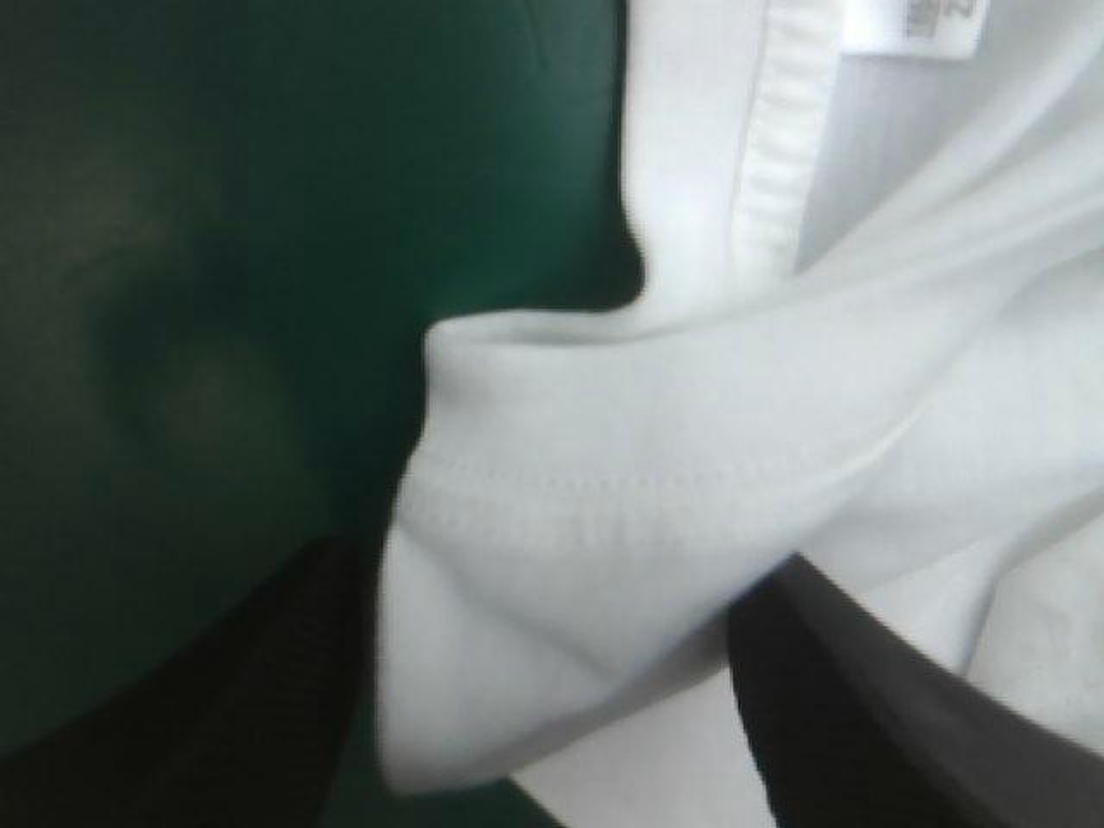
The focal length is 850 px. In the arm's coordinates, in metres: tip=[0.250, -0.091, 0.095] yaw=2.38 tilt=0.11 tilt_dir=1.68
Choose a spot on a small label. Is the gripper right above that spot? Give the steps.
Small label: pixel (880, 33)
Spot straight below the gripper: (556, 595)
Gap right in the picture ≈ 0.039 m
Gap up in the picture ≈ 0.072 m
Picture right, in the arm's axes = (cos(yaw), sin(yaw)) = (cos(2.38), sin(2.38)) = (-0.724, 0.690)
Picture up, in the arm's axes = (-sin(yaw), cos(yaw)) = (-0.690, -0.724)
Move = gap right * picture right + gap up * picture up = 0.039 * (-0.724, 0.690) + 0.072 * (-0.690, -0.724) = (-0.078, -0.025) m
Goal = tip + move = (0.250, -0.091) + (-0.078, -0.025) = (0.172, -0.116) m
Length of the move = sqrt((-0.078)^2 + (-0.025)^2) = 0.082 m
Lined up (within 0.02 m)? 0.082 >= 0.02, so no
